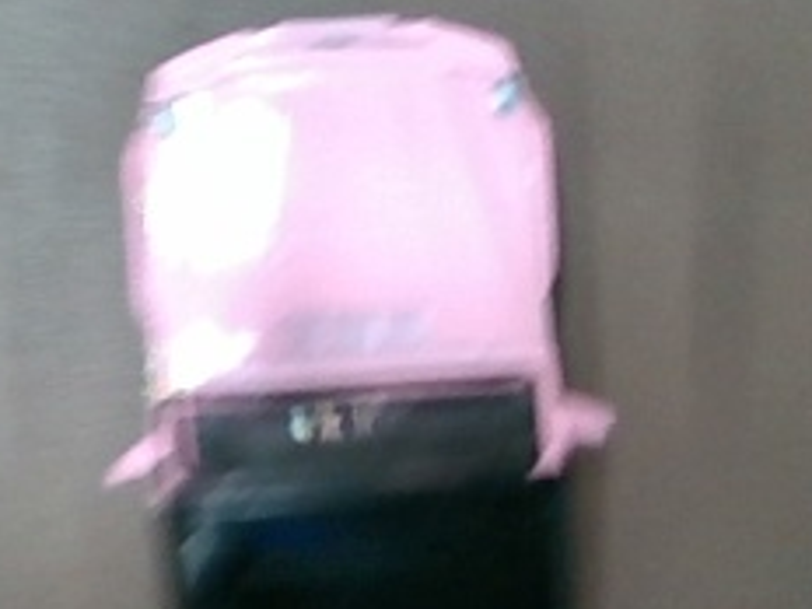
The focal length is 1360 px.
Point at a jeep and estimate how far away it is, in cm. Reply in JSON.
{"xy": [348, 218], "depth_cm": 14.8}
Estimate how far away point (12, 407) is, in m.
0.182
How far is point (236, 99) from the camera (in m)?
0.149
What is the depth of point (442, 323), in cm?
14.9
